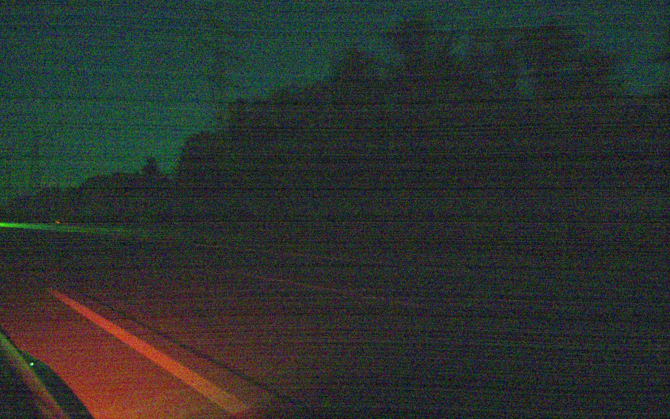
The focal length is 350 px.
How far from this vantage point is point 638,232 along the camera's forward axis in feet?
24.9

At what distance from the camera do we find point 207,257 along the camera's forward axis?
492 inches

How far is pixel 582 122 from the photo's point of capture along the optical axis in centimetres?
2673

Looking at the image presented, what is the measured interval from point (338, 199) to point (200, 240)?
25811 mm

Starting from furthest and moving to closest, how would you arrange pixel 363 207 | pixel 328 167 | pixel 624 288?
pixel 328 167 > pixel 363 207 > pixel 624 288

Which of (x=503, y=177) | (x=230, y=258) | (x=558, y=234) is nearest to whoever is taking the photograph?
(x=558, y=234)

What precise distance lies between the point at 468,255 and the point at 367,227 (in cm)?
397

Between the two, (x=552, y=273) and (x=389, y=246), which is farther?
(x=389, y=246)

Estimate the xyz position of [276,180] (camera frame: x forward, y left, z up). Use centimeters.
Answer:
(5258, 808, 403)

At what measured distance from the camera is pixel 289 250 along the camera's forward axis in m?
14.4

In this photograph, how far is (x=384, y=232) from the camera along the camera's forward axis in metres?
11.9

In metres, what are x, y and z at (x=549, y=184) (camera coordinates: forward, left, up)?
(28.54, -18.04, 1.88)

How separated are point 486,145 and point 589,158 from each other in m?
8.75

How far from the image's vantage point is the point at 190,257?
1265cm

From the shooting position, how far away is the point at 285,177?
44501 millimetres

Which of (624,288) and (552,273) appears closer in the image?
(624,288)

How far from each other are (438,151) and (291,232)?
28.1 meters

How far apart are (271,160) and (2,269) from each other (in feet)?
120

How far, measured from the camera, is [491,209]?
3066 centimetres

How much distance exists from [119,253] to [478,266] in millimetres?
13970

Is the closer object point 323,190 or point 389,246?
point 389,246

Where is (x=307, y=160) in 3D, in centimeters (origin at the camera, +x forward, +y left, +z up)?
(4110, 265, 551)

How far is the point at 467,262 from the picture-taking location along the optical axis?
9586 millimetres
